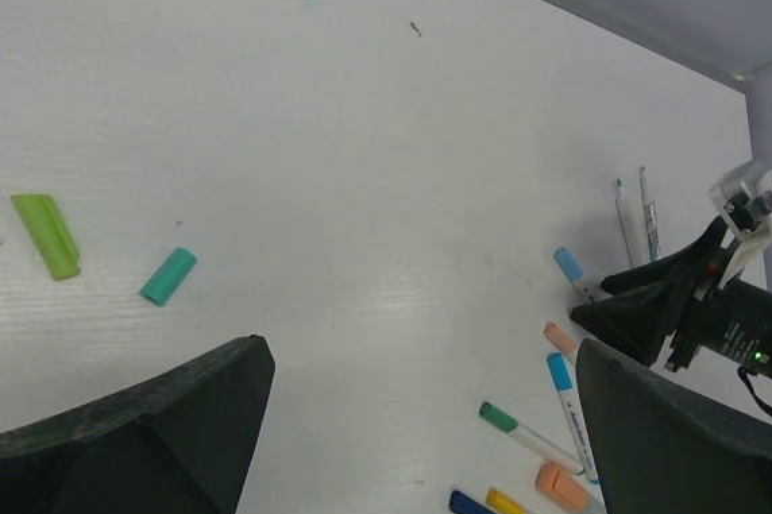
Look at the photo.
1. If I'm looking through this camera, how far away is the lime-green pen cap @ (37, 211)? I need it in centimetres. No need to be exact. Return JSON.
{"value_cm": 24}
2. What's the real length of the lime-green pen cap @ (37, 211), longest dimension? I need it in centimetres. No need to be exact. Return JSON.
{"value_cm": 4}
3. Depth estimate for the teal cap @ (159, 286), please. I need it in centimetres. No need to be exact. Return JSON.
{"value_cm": 26}
